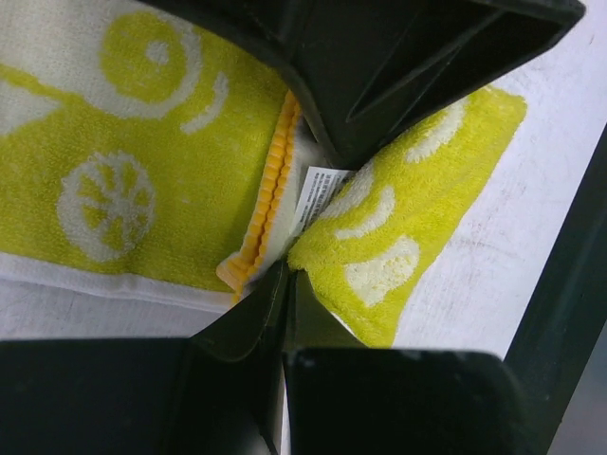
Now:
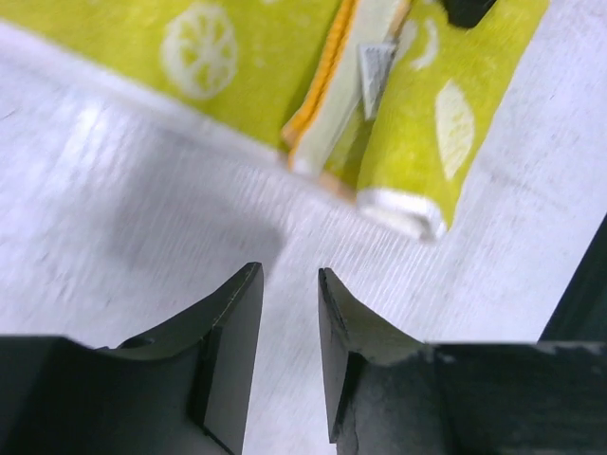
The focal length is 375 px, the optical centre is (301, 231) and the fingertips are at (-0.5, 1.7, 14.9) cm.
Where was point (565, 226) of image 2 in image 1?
[516, 271]
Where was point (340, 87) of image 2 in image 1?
[283, 225]
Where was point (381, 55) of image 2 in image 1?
[329, 178]
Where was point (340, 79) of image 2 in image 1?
[283, 214]
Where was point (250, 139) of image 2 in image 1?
[181, 285]
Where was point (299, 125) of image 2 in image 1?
[238, 270]
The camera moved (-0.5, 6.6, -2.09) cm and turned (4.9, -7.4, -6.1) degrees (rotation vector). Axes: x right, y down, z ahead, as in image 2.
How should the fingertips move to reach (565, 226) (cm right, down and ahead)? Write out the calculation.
In image 1: (516, 271)
Lens distortion: small
Without the rotation = (516, 271) rotated by (-4.9, 7.4, 6.1) degrees = (582, 337)
Parallax in y = 337 − 226 = 111 px
Pixels from centre = 337 − 231 = 106 px
Depth = (focal length × move down − pixels from centre × move ahead) ÷ parallax = (375 × 6.6 − 106 × (-2.09)) ÷ 111 = (2475 − (-221.54)) ÷ 111 = 2696.54 ÷ 111 = 24.3 cm
Right of the camera ≈ 17.4 cm
Down from the camera ≈ -0.4 cm
Offset = (right, down, depth) − fingertips = (17.4, -0.4, 24.3) − (-0.5, 1.7, 14.9) = (17.9, -2.1, 9.4) cm
Between the fingers? no
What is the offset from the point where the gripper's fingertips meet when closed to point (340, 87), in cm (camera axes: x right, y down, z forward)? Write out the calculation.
In image 1: (283, 225)
Lens distortion: small
Without the rotation = (283, 225) rotated by (-4.9, 7.4, 6.1) degrees = (330, 258)
Parallax in y = 258 − 87 = 171 px
Pixels from centre = 258 − 231 = 27 px
Depth = (focal length × move down − pixels from centre × move ahead) ÷ parallax = (375 × 6.6 − 27 × (-2.09)) ÷ 171 = (2475 − (-56.43)) ÷ 171 = 2531.43 ÷ 171 = 14.8 cm
Right of the camera = (x − centre x) × depth ÷ focal length = (340 − 301) × 14.8 ÷ 375 = 1.5 cm
Down from the camera = (y − centre y) × depth ÷ focal length = (87 − 231) × 14.8 ÷ 375 = -5.7 cm
Offset = (right, down, depth) − fingertips = (1.5, -5.7, 14.8) − (-0.5, 1.7, 14.9) = (2.0, -7.4, -0.1) cm
Between the fingers? no
